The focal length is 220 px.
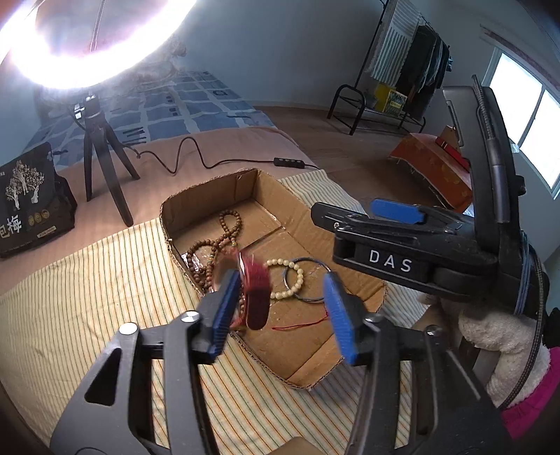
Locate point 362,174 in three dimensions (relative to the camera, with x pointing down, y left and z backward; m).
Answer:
(-0.280, -0.496, -1.225)

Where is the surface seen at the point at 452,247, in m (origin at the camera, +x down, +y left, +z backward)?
(0.012, -0.077, -0.073)

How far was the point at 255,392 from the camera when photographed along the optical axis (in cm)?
17.5

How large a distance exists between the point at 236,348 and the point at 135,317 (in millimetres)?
125

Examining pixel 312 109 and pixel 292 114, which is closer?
pixel 292 114

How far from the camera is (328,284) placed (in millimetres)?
103

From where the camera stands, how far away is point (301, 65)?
4.882 ft

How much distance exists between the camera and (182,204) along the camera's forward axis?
263 mm

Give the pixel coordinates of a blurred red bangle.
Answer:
[253, 289]

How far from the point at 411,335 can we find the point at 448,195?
1560 millimetres

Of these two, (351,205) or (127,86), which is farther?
(127,86)

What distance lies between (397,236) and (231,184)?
0.260m

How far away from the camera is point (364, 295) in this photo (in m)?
0.265

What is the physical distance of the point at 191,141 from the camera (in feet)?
1.504

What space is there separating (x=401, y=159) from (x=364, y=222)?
1616 mm

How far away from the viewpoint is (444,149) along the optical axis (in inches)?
51.70

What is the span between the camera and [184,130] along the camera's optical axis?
1.676ft

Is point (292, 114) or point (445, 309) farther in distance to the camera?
point (292, 114)
